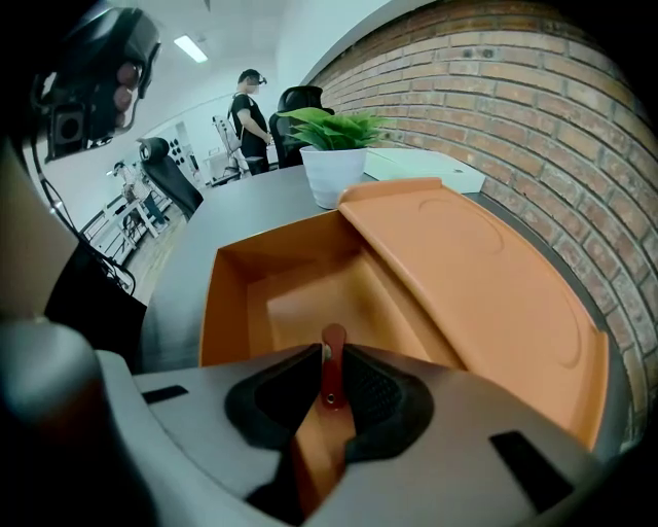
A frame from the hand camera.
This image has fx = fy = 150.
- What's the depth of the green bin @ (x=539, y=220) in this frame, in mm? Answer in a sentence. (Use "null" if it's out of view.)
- null
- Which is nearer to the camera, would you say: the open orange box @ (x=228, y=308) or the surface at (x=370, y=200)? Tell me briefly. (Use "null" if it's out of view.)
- The open orange box @ (x=228, y=308), I think.
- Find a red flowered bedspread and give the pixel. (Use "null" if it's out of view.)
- null
